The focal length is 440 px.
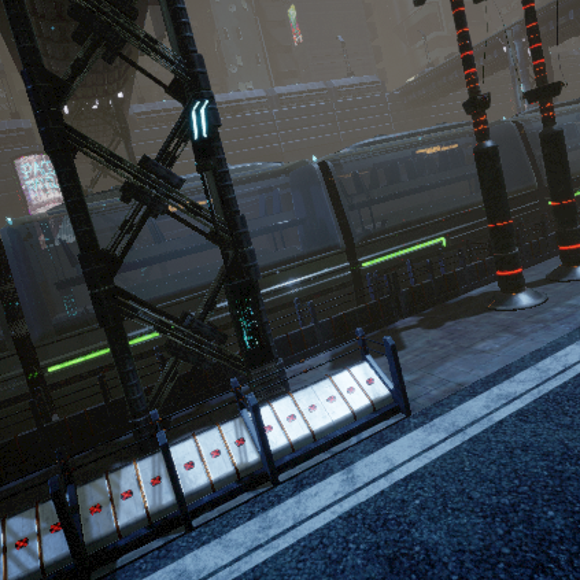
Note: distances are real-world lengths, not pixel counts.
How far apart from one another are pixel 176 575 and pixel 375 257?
956 centimetres

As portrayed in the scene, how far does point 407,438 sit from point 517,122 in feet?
46.1

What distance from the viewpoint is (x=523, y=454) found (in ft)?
17.9

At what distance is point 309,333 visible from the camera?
10.7 meters

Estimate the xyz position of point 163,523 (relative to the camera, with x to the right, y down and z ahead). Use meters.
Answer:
(-1.57, 2.89, 5.80)

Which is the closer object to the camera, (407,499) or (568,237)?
(407,499)

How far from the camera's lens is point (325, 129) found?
3835cm

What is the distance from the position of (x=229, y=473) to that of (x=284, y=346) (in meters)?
4.46

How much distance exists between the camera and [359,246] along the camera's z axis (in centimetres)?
1265

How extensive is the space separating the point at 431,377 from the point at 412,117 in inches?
1568

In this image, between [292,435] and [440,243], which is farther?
[440,243]

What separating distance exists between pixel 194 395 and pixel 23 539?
4.33m

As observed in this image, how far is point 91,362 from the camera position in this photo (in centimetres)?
1019

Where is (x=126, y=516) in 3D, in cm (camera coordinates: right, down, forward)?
(-204, 281, 582)

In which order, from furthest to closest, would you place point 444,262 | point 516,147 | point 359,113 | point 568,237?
point 359,113
point 516,147
point 444,262
point 568,237

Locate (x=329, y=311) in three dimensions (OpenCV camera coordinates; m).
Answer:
(1.16, 0.58, 12.60)

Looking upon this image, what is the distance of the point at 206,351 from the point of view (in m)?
8.30

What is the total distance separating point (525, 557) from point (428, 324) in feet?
23.0

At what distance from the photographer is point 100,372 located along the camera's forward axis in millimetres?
9721

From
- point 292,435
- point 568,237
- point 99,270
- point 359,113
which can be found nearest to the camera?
point 292,435

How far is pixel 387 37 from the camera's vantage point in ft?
245

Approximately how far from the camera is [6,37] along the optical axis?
1572 cm

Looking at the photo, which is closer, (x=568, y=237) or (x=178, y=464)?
(x=178, y=464)
